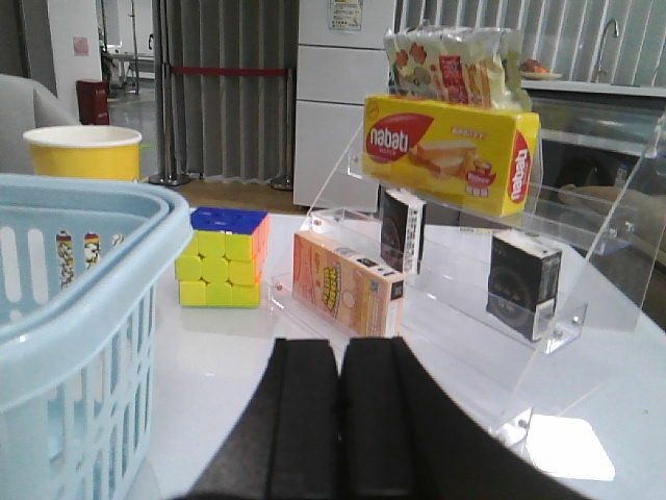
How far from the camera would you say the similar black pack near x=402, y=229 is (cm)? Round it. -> 50 centimetres
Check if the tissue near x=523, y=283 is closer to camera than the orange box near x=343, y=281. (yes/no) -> Yes
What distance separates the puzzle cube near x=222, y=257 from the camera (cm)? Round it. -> 56 centimetres
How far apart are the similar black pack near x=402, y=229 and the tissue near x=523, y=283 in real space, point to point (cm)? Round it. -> 14 centimetres
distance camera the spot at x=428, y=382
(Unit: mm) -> 96 millimetres
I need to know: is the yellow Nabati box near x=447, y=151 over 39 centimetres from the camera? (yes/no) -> Yes
